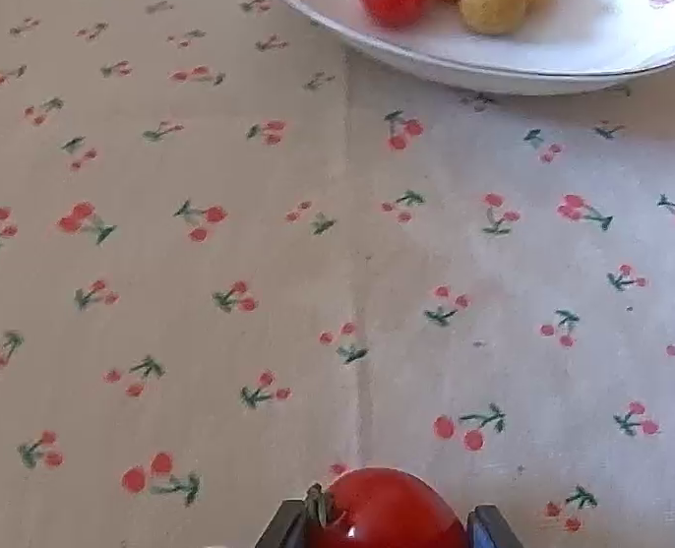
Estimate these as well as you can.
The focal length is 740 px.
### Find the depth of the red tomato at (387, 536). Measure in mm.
134 millimetres

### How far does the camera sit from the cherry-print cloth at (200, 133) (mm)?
251 millimetres

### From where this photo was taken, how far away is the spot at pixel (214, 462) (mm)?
181 millimetres

